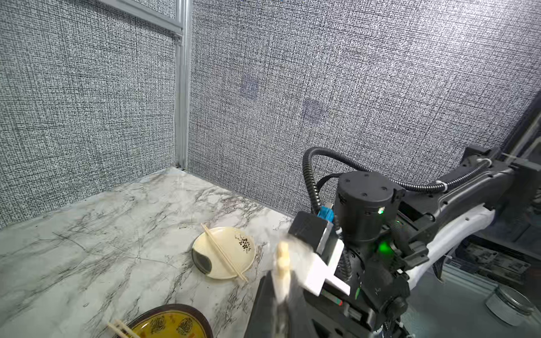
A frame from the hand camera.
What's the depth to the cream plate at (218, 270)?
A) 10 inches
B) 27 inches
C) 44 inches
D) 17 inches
D)

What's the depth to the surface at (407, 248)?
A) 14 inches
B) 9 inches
B)

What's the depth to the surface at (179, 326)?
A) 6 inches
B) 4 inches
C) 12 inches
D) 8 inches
C)

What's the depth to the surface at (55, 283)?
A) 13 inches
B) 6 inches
A)

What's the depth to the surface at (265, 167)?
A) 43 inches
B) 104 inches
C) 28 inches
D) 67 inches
C)

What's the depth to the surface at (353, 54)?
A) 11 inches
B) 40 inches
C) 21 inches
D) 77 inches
C)

